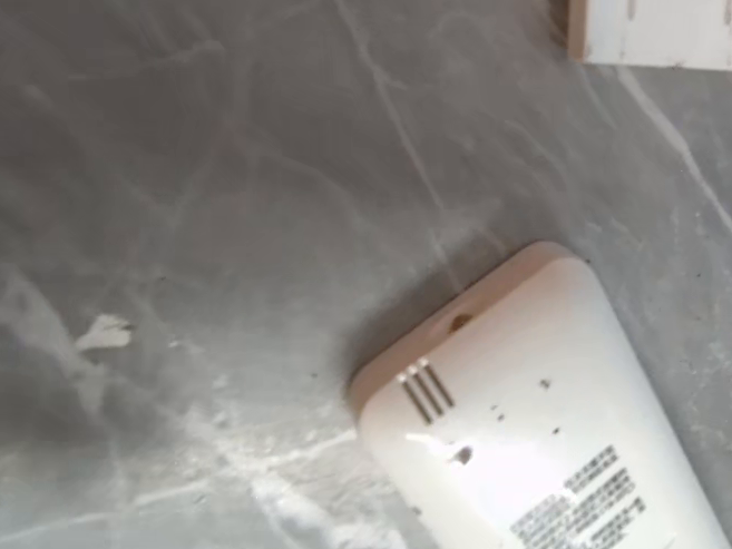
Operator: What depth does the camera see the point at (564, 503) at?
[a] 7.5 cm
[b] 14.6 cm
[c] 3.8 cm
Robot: b
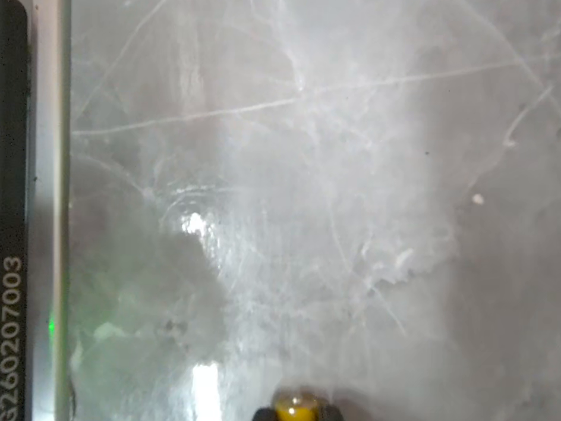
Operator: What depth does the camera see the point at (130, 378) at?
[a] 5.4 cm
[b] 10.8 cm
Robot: b
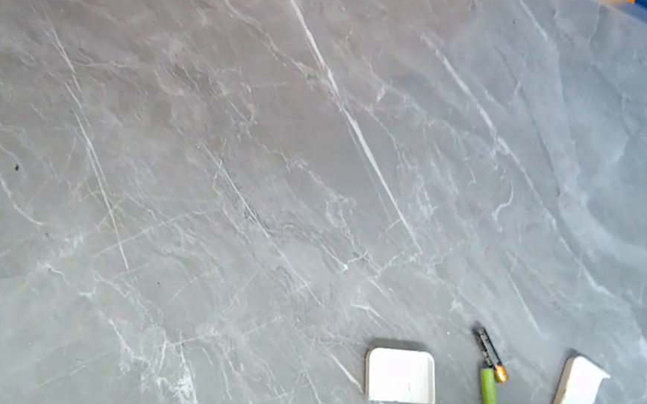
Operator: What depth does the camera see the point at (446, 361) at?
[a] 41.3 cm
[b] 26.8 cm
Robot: a
